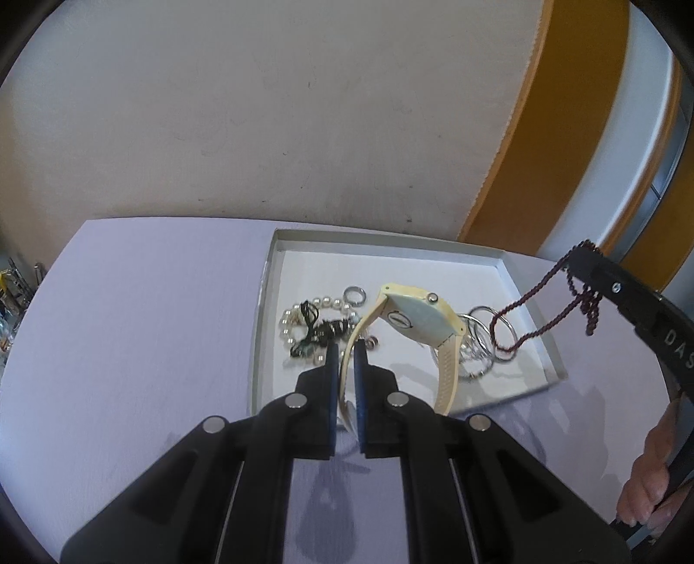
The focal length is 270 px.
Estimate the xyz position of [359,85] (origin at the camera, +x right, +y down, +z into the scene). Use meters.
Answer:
(0.014, -0.205, 0.217)

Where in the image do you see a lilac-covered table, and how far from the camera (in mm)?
(129,313), 201 mm

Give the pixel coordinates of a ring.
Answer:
(356, 296)

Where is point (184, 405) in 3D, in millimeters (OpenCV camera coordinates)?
(-125, 93, 163)

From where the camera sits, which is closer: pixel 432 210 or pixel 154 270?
pixel 154 270

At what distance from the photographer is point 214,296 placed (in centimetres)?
23.4

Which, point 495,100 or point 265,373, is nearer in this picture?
point 265,373

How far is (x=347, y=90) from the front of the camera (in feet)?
0.725

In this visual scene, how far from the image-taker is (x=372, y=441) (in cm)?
6.6

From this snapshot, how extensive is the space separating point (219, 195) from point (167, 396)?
252 mm

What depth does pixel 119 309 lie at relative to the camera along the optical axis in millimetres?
200

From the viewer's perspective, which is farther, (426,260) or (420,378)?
(426,260)

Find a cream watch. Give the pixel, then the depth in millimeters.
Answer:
(416, 319), 131 millimeters

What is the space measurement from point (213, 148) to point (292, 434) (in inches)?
12.35

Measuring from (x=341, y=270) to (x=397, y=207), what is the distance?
127 millimetres

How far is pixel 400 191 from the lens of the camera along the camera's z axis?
0.319 meters

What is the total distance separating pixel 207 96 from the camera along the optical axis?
0.684 ft

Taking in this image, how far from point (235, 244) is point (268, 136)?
0.129 metres

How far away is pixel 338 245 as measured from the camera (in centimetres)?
29.1

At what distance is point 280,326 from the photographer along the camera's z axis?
0.226m
